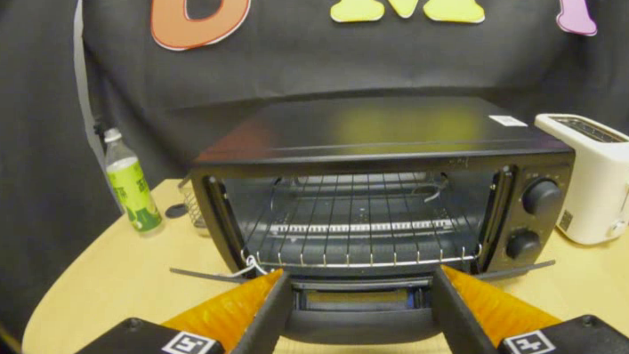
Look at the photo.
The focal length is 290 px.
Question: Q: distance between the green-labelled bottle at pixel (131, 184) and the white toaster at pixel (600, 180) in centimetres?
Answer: 64 cm

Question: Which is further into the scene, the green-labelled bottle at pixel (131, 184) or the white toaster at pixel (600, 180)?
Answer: The green-labelled bottle

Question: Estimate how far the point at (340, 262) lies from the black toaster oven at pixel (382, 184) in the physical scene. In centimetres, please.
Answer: 17 cm

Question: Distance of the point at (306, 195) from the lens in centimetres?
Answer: 42 cm

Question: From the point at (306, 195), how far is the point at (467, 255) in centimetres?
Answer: 24 cm

